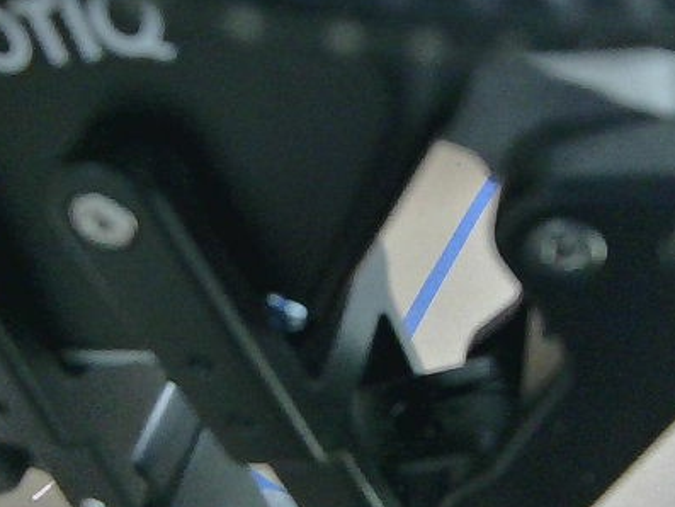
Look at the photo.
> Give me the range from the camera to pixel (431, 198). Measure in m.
0.579 m, roughly.
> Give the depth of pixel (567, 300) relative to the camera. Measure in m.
That's 0.066 m.
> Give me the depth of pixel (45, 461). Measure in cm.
It's about 10.3 cm away.
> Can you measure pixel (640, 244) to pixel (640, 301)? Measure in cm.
approx 0.6 cm
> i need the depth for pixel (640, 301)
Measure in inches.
Pixel (640, 301) sits about 2.5 in away.
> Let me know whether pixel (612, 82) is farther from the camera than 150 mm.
No
